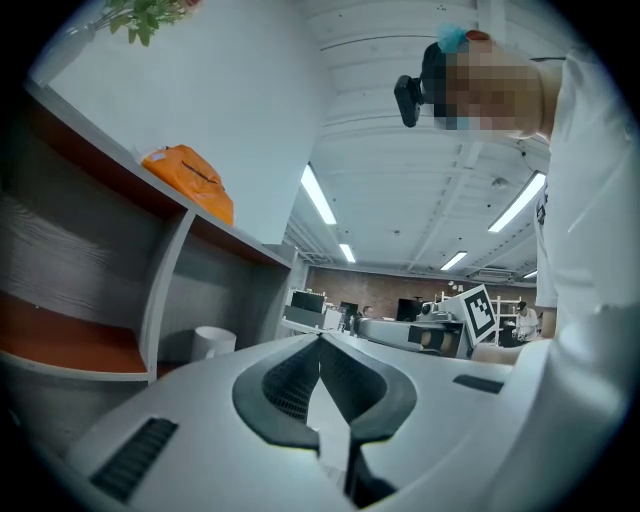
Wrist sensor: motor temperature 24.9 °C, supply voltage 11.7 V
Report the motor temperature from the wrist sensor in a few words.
24.9 °C
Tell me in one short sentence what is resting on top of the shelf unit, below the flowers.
It is an orange pouch or bag with a dark zipper.
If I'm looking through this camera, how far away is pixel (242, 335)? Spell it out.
Thirty-six centimetres
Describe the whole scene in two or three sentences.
A fisheye view from a gripper shows its dark jaws in the foreground, with a grey shelf unit holding a few items on the left. A person in a white top with a device strapped to their head stands on the right, their face blurred out. Behind them is a large office or workshop with monitors, a brick wall and strip lights on a white ceiling.
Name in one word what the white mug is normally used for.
Drinking
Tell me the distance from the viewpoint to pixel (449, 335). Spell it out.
Fourteen centimetres
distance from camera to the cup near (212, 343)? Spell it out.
Twenty-one centimetres
